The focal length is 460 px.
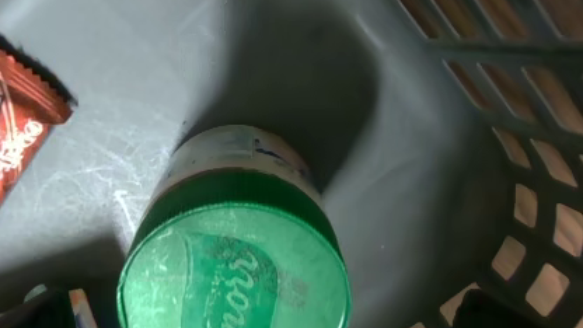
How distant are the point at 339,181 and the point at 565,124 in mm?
93

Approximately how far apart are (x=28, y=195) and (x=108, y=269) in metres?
0.049

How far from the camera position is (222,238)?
0.119 m

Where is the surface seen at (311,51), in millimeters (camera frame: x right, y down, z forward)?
(8, -46, 187)

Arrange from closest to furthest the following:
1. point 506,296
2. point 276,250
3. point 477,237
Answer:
point 276,250 → point 506,296 → point 477,237

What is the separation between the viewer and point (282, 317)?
12.7 centimetres

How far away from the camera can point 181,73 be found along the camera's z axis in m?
0.183

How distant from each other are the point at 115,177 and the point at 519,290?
177 mm

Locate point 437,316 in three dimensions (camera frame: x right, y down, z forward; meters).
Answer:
(0.066, 0.069, 0.212)

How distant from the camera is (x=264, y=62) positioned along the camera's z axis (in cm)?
18.6

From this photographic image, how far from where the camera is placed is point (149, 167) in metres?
0.196

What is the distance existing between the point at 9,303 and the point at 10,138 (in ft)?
0.305

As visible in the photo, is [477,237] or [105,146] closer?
[105,146]

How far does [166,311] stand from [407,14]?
13.6 centimetres

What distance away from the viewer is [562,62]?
11.8 cm

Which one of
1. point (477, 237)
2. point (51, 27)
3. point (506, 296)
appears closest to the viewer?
point (51, 27)

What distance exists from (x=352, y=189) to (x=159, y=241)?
11.1 centimetres

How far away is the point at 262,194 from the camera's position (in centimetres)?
12.2

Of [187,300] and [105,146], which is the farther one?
[105,146]

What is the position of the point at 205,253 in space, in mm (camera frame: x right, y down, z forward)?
(-23, 23, 120)

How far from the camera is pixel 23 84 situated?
0.556 ft

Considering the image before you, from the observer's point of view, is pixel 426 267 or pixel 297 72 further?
pixel 426 267

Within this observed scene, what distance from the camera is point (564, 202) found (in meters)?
0.173
